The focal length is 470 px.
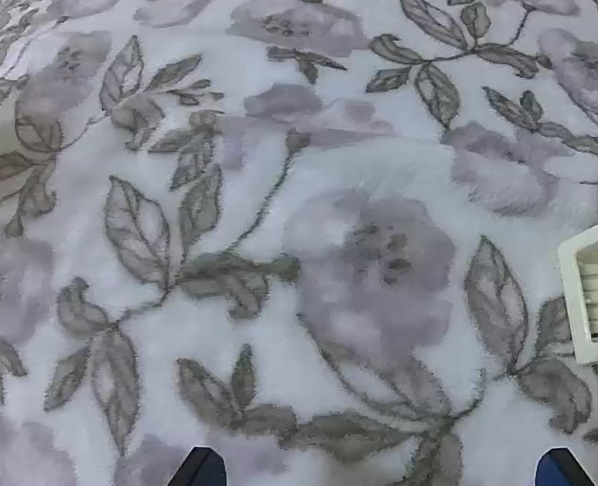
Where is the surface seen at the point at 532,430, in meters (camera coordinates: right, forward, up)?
(0.085, 0.144, -0.067)

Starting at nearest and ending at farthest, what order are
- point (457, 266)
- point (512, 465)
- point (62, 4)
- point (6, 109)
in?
point (512, 465)
point (457, 266)
point (6, 109)
point (62, 4)

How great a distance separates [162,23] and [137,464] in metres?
0.228

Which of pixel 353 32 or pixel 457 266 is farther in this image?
pixel 353 32

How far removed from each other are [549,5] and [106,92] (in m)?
0.273

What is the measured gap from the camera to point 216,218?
0.184 m

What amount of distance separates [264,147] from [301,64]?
0.179ft

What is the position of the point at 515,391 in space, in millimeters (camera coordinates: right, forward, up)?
(79, 150, -53)

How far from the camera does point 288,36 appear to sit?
9.06 inches

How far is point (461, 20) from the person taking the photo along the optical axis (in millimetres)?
238

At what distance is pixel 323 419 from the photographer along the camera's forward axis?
0.491ft

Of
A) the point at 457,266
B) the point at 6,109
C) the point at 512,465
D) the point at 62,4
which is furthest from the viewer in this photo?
the point at 62,4

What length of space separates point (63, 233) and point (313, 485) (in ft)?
0.481

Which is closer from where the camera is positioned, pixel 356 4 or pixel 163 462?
pixel 163 462

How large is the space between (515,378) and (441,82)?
5.69 inches

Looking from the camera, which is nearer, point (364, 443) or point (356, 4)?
point (364, 443)

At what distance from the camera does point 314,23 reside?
0.235 metres

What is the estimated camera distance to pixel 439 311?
0.164 m

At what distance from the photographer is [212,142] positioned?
200 millimetres

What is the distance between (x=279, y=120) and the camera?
204mm

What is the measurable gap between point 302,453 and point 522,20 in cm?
26.8

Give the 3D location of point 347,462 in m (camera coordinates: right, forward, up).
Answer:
(0.015, 0.143, -0.074)

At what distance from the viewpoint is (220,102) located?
211 millimetres
